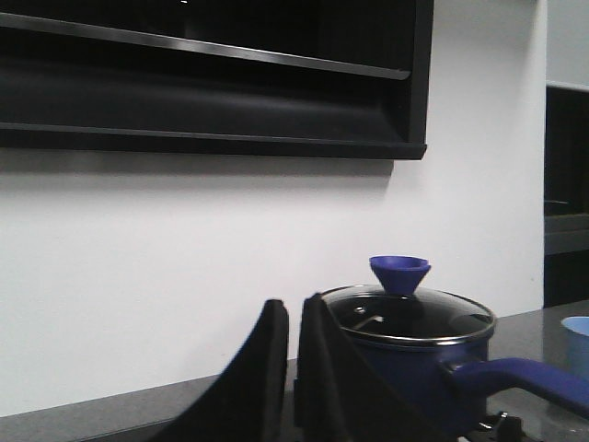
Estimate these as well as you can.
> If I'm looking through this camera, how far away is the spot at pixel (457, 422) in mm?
375
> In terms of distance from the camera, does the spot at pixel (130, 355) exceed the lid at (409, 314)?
Yep.
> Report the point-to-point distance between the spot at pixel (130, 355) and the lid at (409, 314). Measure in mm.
354
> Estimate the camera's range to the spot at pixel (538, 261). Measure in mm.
970
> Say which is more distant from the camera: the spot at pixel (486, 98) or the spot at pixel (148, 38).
spot at pixel (486, 98)
